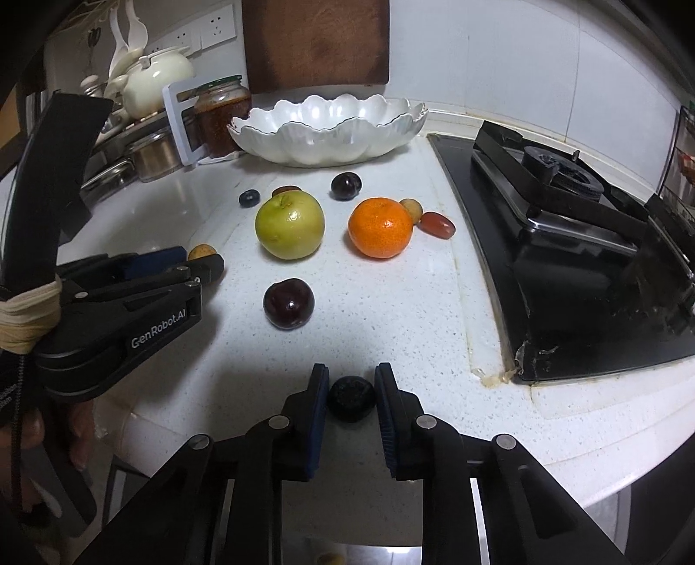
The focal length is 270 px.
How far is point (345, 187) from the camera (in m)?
0.234
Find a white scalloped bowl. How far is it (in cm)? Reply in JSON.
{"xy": [317, 132], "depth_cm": 23.2}
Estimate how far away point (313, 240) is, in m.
0.174
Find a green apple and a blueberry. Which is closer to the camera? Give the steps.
Green apple: pixel (290, 224), depth ≈ 16.1 cm
Blueberry: pixel (346, 185), depth ≈ 23.3 cm
Depths: 16.1 < 23.3
Closer: green apple
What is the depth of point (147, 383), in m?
0.127
